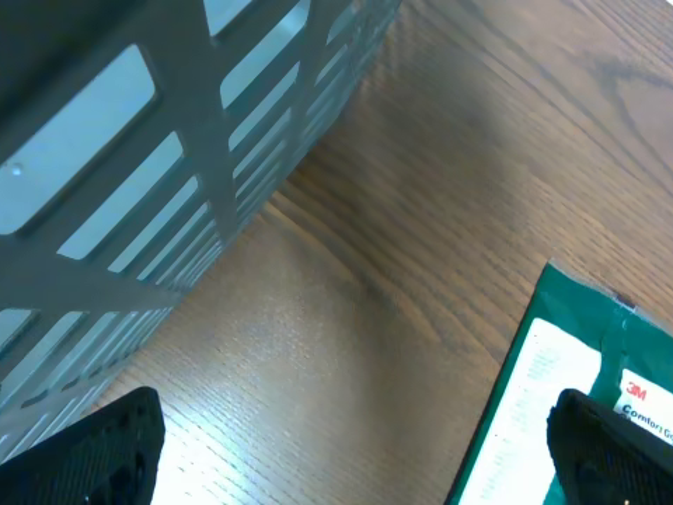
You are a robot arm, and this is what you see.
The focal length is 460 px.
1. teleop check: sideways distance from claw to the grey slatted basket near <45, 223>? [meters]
left 0.038 metres
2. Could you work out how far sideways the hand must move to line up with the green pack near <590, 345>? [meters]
right 0.161 metres
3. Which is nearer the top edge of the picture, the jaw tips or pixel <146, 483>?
the jaw tips
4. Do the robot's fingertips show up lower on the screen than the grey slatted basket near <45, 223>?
yes
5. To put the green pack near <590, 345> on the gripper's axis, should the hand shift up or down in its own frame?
down
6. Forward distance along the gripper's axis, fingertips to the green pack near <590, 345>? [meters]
0.175 metres
